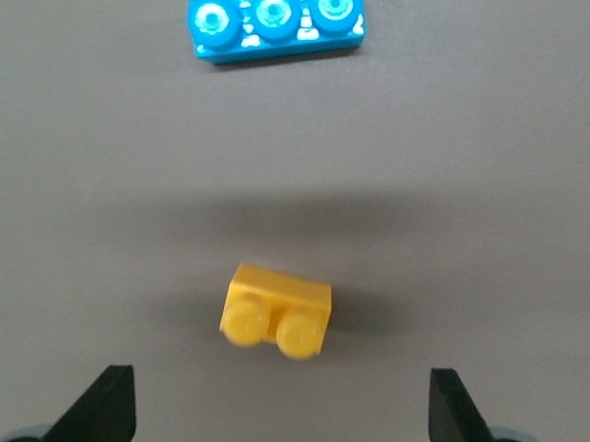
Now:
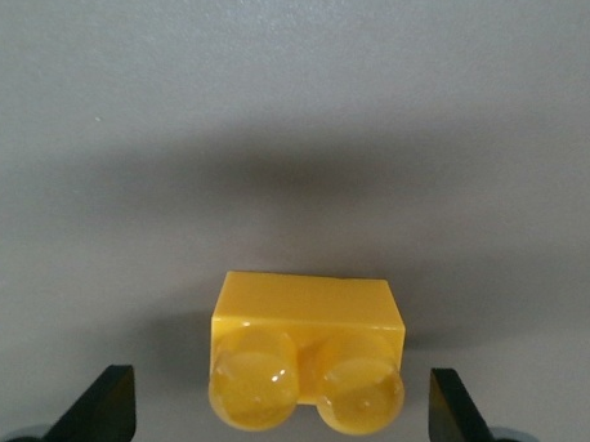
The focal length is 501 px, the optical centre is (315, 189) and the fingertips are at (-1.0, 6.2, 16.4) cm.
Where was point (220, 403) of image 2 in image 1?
[226, 326]
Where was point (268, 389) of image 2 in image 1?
[253, 324]
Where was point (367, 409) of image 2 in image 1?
[302, 342]
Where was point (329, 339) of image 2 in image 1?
[289, 306]
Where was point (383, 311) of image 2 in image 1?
[322, 297]
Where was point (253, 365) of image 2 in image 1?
[247, 310]
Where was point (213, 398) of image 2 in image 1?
[222, 323]
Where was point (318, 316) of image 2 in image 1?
[286, 294]
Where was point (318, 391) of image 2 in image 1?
[278, 329]
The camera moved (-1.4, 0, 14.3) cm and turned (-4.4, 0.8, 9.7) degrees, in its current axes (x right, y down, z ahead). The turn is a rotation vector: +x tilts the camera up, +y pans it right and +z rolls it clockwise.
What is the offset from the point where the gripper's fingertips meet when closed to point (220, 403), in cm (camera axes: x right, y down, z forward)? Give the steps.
Same point in image 1: (226, 326)
Lens distortion: small
Without the rotation = (226, 326) rotated by (4.4, -0.8, -9.7) degrees = (241, 299)
Disparity in y = 299 − 403 = -104 px
Pixels from centre = 299 − 189 = 110 px
Depth = (focal length × move down − pixels from centre × move ahead) ÷ disparity = (501 × 0 − 110 × 14.3) ÷ (-104) = (0 − 1573) ÷ (-104) = -1573 ÷ (-104) = 15.1 cm
Right of the camera = (x − centre x) × depth ÷ focal length = (220 − 315) × 15.1 ÷ 501 = -2.9 cm
Down from the camera = (y − centre y) × depth ÷ focal length = (403 − 189) × 15.1 ÷ 501 = 6.4 cm
From the fingertips = (right, down, depth) − fingertips = (-2.9, 6.4, 15.1) − (-1.0, 6.2, 16.4) = (-1.9, 0.2, -1.3) cm
Between the fingers? yes
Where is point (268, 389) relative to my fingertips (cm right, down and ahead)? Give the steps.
Same point in image 1: (253, 324)
Lens distortion: small
Without the rotation = (253, 324) rotated by (4.4, -0.8, -9.7) degrees = (267, 293)
Disparity in y = 293 − 389 = -96 px
Pixels from centre = 293 − 189 = 104 px
Depth = (focal length × move down − pixels from centre × move ahead) ÷ disparity = (501 × 0 − 104 × 14.3) ÷ (-96) = (0 − 1487.2) ÷ (-96) = -1487.2 ÷ (-96) = 15.5 cm
Right of the camera = (x − centre x) × depth ÷ focal length = (268 − 315) × 15.5 ÷ 501 = -1.5 cm
Down from the camera = (y − centre y) × depth ÷ focal length = (389 − 189) × 15.5 ÷ 501 = 6.2 cm
From the fingertips = (right, down, depth) − fingertips = (-1.5, 6.2, 15.5) − (-1.0, 6.2, 16.4) = (-0.5, 0.0, -0.9) cm
Between the fingers? yes
